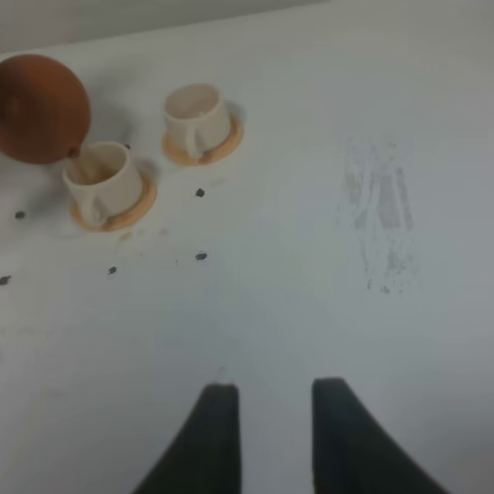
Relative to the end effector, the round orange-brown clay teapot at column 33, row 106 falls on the left.
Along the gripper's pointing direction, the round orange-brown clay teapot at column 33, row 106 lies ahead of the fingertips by 37 cm.
